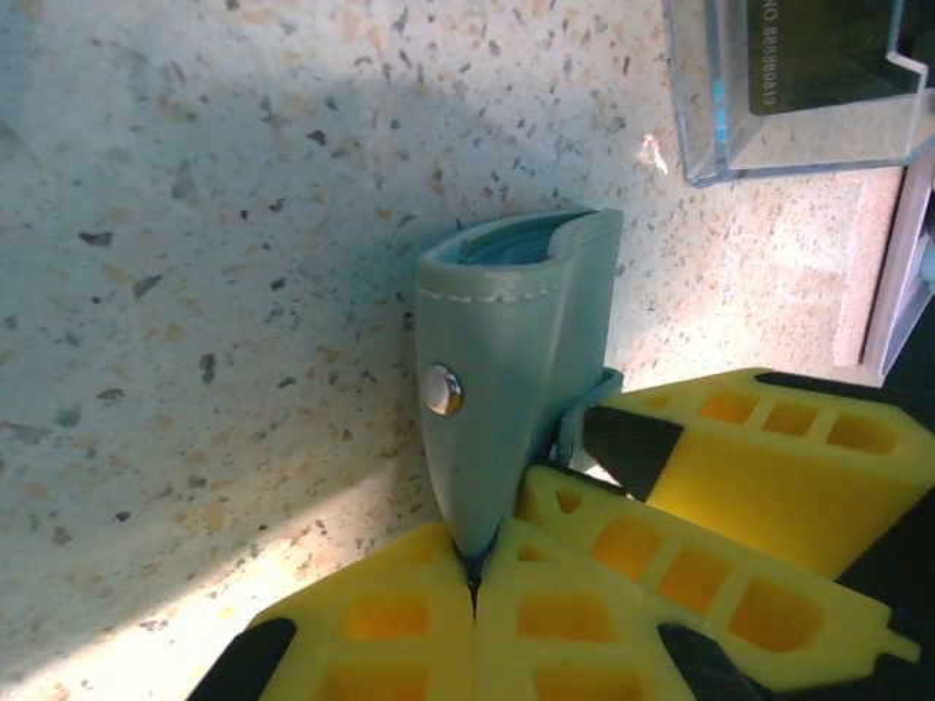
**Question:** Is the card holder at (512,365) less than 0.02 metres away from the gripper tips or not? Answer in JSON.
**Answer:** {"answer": false}

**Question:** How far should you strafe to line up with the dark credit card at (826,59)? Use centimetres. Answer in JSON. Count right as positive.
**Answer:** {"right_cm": 8.3}

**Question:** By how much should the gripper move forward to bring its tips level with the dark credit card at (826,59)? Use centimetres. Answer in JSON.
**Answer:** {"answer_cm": 8.6}

